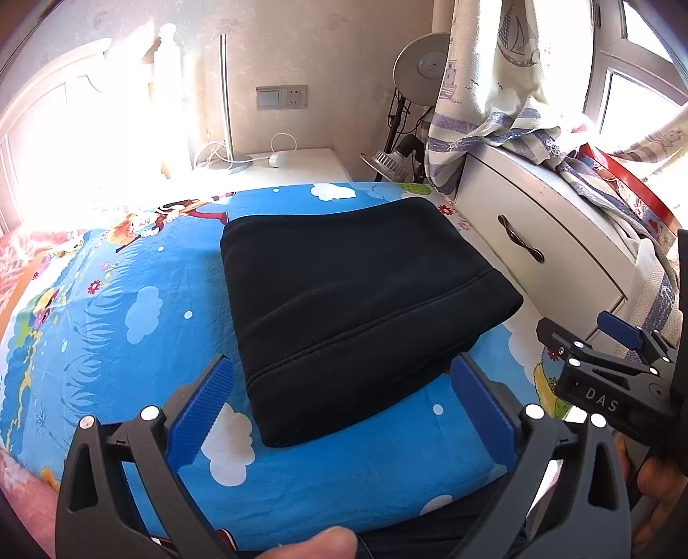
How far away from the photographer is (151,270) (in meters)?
0.358

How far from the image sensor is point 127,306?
301 millimetres

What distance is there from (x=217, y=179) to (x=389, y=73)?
2.301 ft

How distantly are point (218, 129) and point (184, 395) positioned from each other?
38.12 inches

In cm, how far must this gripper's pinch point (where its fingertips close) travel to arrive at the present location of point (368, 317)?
10.6

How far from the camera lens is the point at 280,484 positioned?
0.184 meters

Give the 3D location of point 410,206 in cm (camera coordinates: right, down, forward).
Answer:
(9.8, -11.1, 36.6)

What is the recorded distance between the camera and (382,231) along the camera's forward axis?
1.137 ft

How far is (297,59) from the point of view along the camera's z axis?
0.637m

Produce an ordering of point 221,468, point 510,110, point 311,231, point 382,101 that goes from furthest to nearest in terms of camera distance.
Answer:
point 382,101 > point 510,110 > point 311,231 > point 221,468

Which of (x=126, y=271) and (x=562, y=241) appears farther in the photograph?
(x=126, y=271)

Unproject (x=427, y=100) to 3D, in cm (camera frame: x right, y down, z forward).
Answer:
(26.5, -57.6, 66.4)

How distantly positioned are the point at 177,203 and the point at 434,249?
0.556m

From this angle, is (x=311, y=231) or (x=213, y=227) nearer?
(x=311, y=231)

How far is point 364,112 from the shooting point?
0.827 meters

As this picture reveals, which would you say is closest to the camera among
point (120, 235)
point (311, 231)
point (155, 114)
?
point (311, 231)

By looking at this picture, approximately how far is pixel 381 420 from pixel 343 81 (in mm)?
970

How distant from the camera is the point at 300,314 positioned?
241 millimetres

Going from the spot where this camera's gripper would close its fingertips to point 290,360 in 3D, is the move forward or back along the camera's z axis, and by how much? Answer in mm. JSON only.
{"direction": "forward", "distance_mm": 76}

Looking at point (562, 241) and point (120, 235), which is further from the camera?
point (120, 235)

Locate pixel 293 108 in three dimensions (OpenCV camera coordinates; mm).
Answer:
(-172, -606, 767)

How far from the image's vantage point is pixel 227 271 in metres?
0.302

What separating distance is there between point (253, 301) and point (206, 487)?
0.200 m

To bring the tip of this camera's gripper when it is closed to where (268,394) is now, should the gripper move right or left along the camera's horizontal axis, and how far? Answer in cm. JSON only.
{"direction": "left", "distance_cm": 5.9}

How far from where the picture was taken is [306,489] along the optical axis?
7.19 inches

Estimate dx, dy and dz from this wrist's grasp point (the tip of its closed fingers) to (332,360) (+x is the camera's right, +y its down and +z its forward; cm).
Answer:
(-0.8, 2.6, 7.2)

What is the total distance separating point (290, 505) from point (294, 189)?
562mm
